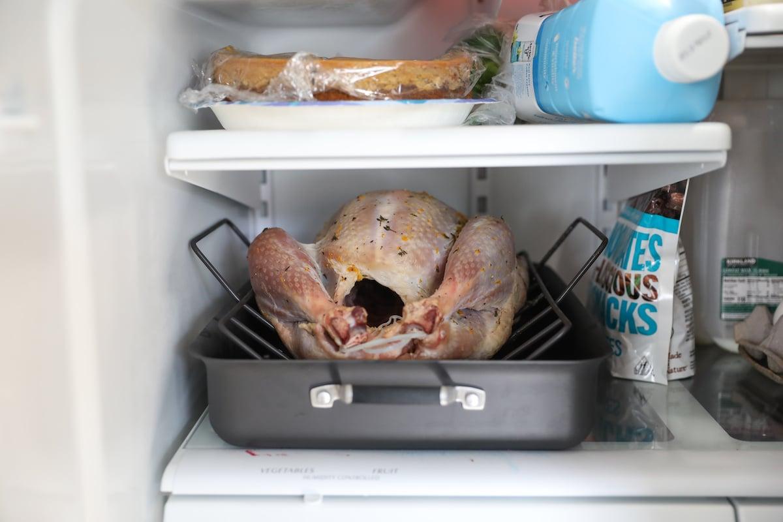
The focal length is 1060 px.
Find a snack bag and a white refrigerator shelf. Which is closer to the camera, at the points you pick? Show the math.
Snack bag: at (643, 286), depth ≈ 99.6 cm
White refrigerator shelf: at (451, 146), depth ≈ 81.7 cm
Depths: 81.7 < 99.6
Closer to the camera: white refrigerator shelf
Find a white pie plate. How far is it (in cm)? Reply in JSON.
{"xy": [344, 113], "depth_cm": 82.9}
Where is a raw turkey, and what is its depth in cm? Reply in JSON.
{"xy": [391, 282], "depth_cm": 90.4}
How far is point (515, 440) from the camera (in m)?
0.838
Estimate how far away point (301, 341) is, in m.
0.885
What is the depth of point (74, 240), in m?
0.735
